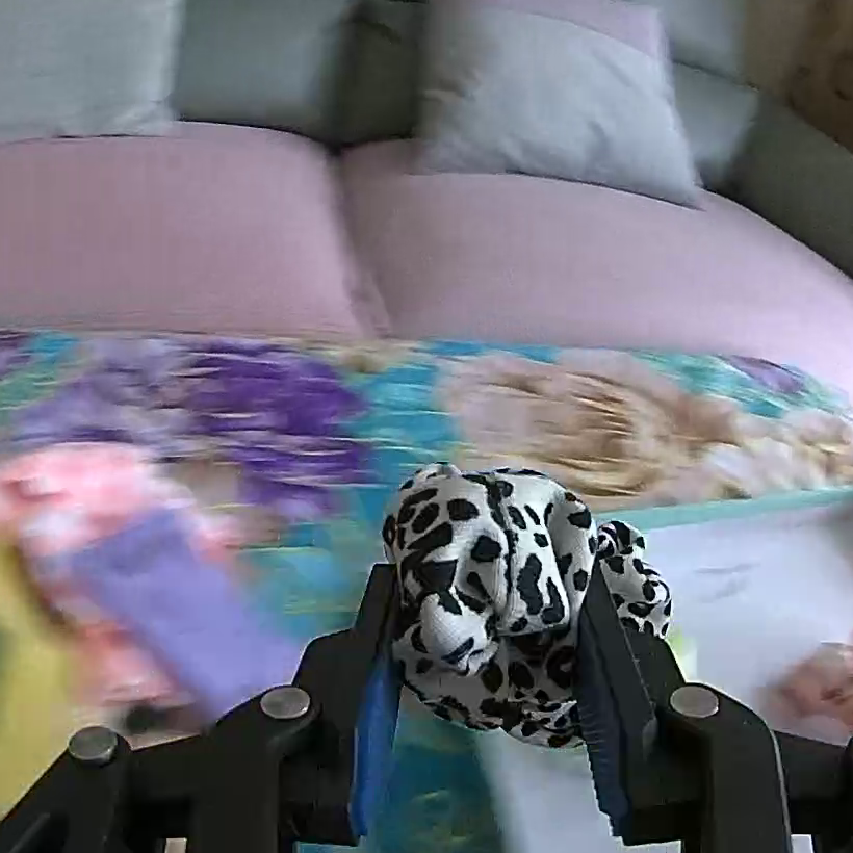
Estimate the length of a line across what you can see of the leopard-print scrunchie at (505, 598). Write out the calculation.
Actual span ≈ 4.9 cm
Edges: (443, 719), (574, 492)
Span in the image = √((574 - 443)² + (719 - 492)²) = 262 px
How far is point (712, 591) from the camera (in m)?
0.305
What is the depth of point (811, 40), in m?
1.290
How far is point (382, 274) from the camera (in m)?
0.561
